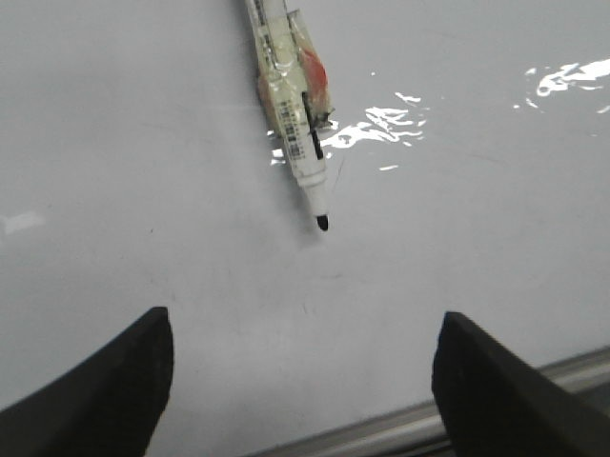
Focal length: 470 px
Operator: From the end effector's own viewpoint, up or down to point at the marker @ (x=293, y=85)? Format: JSON
Robot: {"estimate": "up"}
Operator: how far do the fingers have to go forward to get to the marker @ (x=293, y=85)
In mm, please. Format: JSON
Robot: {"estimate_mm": 96}
Operator: Lateral offset, tool tip to the marker @ (x=293, y=85) in mm? Format: JSON Count right as positive.
Robot: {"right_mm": -3}
